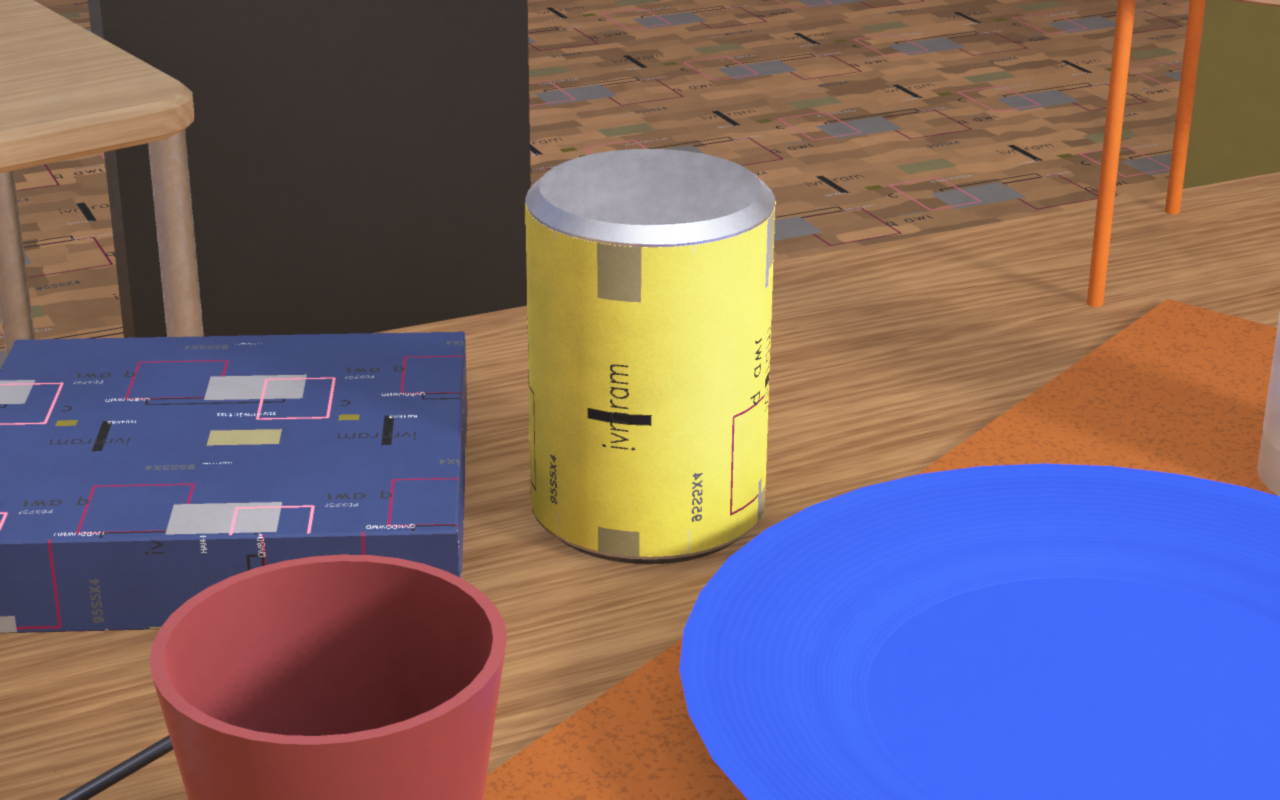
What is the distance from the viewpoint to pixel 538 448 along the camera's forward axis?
65.7 centimetres

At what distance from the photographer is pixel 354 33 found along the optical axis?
6.711 ft

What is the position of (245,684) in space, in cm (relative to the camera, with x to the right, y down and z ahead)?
(-9.0, 6.5, 49.3)

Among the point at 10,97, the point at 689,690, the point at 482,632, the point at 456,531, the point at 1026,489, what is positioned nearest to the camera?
the point at 482,632

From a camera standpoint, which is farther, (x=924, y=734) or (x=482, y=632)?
(x=924, y=734)

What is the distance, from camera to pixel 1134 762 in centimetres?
55.2

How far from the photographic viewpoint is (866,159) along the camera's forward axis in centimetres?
286.3

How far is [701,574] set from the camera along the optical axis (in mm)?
649

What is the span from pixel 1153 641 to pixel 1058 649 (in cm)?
2.8

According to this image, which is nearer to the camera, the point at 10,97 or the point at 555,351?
the point at 555,351

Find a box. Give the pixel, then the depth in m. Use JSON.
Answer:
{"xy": [219, 465], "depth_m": 0.646}

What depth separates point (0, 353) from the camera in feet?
7.506

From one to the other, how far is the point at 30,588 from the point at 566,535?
158 mm

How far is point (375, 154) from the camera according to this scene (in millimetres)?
2104

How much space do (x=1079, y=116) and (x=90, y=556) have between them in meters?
2.584

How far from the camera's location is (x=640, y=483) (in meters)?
0.638

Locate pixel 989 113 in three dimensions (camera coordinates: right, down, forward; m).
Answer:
(0.494, -0.405, 3.042)

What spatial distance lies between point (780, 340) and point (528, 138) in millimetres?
1396
